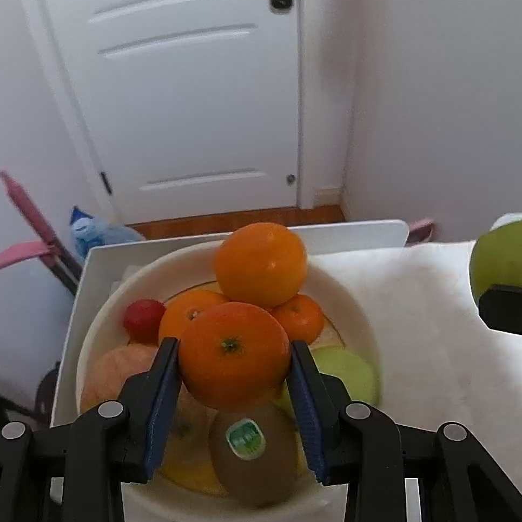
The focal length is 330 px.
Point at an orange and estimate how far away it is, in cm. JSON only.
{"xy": [259, 267], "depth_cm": 19.4}
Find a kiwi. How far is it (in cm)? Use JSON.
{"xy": [253, 448], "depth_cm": 14.8}
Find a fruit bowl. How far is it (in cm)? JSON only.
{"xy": [182, 270], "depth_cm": 24.8}
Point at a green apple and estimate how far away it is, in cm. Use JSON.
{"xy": [506, 250], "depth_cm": 10.2}
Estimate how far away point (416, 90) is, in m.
0.596
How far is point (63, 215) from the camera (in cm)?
97.3
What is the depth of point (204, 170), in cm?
120.4
